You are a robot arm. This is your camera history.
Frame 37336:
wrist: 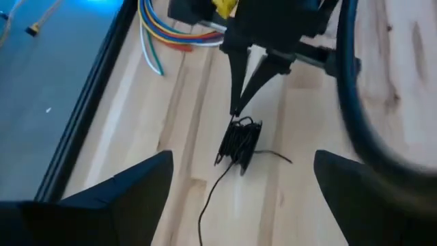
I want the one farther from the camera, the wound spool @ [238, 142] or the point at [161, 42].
the point at [161, 42]
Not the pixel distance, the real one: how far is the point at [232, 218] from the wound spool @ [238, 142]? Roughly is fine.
91 mm
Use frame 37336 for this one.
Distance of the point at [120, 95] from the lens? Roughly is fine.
385 mm
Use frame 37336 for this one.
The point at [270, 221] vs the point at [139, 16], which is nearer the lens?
the point at [270, 221]
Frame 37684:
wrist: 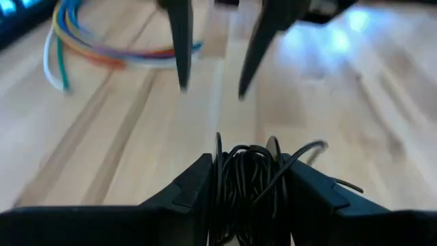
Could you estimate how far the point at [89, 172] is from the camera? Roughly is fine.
171 mm
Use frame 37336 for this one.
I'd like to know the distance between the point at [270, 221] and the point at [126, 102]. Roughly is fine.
290 mm
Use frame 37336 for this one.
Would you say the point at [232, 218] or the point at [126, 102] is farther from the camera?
the point at [126, 102]
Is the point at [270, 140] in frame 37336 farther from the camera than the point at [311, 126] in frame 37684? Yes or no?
yes
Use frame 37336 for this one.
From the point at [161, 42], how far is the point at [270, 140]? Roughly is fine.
272 mm
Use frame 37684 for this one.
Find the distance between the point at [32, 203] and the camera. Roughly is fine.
152 mm
